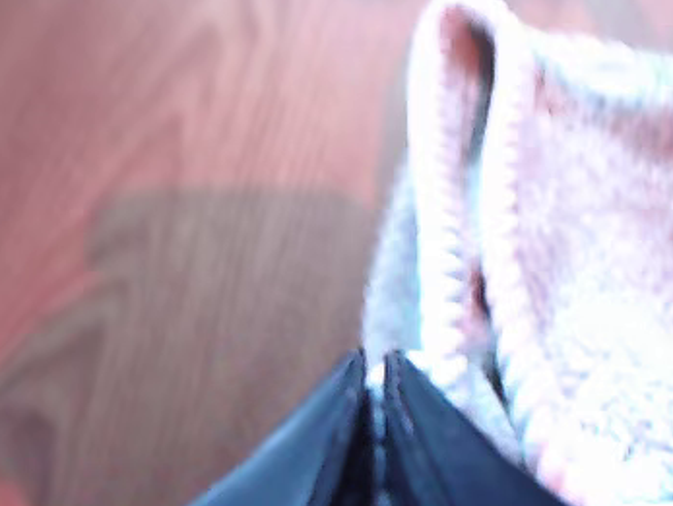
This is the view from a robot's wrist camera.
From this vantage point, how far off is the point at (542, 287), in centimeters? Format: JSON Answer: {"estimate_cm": 21.3}
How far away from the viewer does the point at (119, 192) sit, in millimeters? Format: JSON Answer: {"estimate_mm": 287}
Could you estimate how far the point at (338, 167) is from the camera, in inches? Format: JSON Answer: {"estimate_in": 11.0}
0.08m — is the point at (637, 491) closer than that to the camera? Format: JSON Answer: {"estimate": false}
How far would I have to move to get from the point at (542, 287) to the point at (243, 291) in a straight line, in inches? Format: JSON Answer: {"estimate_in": 3.9}
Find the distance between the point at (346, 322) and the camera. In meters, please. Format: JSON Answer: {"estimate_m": 0.268}
